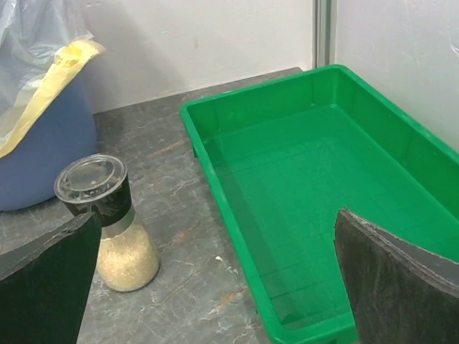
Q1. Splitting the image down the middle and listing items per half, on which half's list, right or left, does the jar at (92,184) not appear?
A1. right

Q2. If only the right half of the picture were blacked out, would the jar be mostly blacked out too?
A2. no

